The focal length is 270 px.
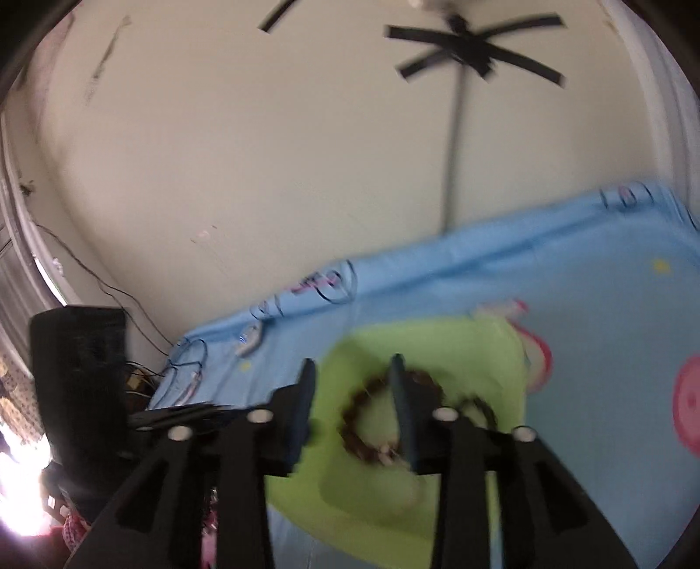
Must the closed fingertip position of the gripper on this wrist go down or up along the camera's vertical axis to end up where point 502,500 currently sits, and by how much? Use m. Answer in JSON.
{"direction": "down", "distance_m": 0.022}

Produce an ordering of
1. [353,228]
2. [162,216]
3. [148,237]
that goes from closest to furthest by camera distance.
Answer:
[353,228] < [162,216] < [148,237]

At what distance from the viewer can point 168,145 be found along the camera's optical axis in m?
0.321

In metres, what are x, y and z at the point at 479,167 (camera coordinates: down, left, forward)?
(-0.153, -0.149, 0.262)

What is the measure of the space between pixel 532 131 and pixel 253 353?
523mm

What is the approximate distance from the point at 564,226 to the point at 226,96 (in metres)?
0.459

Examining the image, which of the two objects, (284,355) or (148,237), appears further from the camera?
(148,237)

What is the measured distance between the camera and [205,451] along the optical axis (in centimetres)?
6.5

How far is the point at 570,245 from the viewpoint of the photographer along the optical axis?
215 millimetres

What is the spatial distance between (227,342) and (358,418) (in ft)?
1.381

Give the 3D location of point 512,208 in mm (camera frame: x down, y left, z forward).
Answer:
(-112, -200, 279)

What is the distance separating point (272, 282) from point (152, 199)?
0.317 meters

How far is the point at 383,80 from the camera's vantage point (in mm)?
223

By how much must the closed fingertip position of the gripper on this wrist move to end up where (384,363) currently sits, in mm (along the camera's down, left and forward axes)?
(23, -29, 116)

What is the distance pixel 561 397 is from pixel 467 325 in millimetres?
93

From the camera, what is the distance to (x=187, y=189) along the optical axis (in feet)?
1.232

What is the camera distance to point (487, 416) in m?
0.159

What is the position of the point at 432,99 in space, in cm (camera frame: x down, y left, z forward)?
(-21.8, -8.8, 22.5)

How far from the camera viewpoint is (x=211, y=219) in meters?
0.407

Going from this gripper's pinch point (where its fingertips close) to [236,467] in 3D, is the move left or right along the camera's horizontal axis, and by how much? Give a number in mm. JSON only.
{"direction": "left", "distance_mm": 31}

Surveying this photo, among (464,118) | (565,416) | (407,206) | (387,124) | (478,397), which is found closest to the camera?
(565,416)

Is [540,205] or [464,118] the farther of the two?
[540,205]

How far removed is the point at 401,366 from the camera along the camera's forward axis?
0.360 feet

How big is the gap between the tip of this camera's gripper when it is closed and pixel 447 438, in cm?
6.6

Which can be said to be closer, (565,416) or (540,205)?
(565,416)

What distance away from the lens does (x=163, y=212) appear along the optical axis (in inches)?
16.43

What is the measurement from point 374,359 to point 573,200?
0.303 meters
